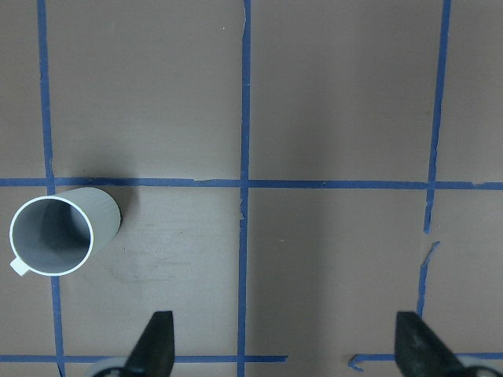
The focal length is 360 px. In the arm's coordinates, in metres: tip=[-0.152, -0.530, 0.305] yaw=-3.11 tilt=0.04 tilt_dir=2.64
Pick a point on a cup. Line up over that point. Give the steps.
Cup: at (61, 228)
Where the gripper would land: (256, 205)
Error right in the picture ≈ -0.242 m
Error up in the picture ≈ -0.022 m
Picture right, in the arm's axes = (cos(yaw), sin(yaw)) = (cos(-3.11), sin(-3.11)) = (-1.000, -0.032)
Picture up, in the arm's axes = (-sin(yaw), cos(yaw)) = (0.032, -1.000)
Move = error right × picture right + error up × picture up = -0.242 × (-1.000, -0.032) + (-0.022) × (0.032, -1.000) = (0.241, 0.030) m
New position = tip + move = (-0.152, -0.530) + (0.241, 0.030) = (0.089, -0.500) m
Distance to move = √(0.241² + 0.030²) = 0.243 m
Already lined up (within 0.02 m)? 0.243 ≥ 0.02, so no
